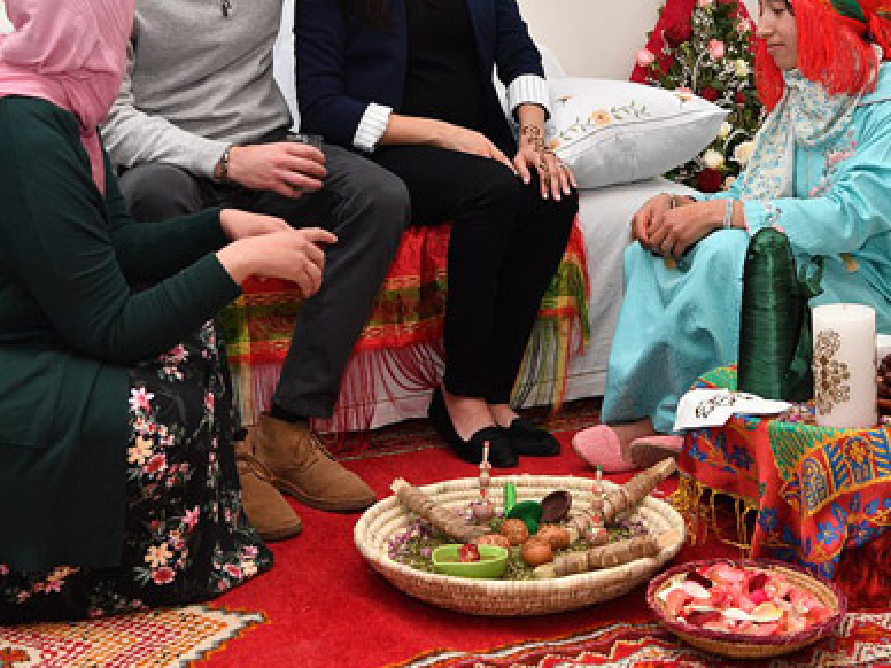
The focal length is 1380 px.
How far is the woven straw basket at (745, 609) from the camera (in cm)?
181.8
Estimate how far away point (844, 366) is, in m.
2.010
